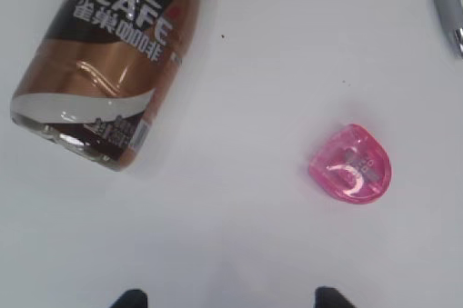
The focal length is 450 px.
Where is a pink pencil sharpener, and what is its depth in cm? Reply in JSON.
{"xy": [352, 167], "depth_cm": 24.1}
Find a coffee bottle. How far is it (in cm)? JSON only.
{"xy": [91, 91], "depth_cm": 18.0}
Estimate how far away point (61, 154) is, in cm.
24.1
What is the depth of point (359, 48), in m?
0.250
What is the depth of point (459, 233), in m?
0.268
